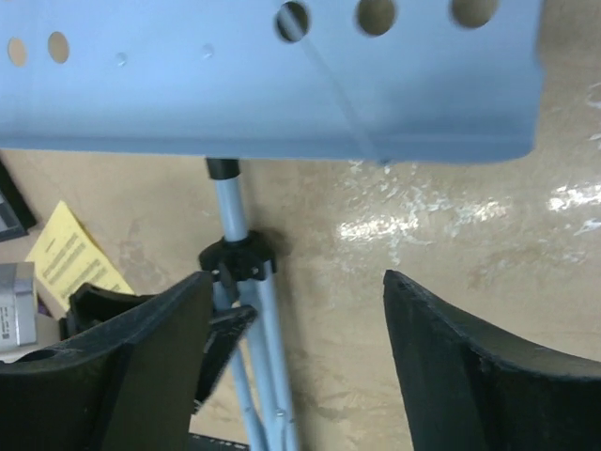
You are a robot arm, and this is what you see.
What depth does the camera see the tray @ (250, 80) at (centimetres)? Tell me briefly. The z-distance from the camera to the tray @ (250, 80) is 24.6 cm.
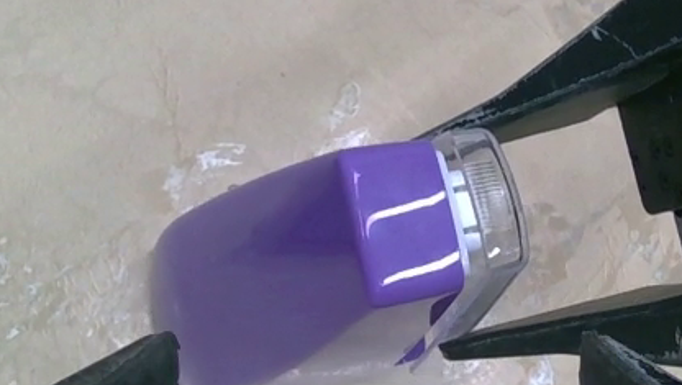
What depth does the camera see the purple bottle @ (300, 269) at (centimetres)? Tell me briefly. The z-distance from the camera to the purple bottle @ (300, 269) is 17.8 cm.
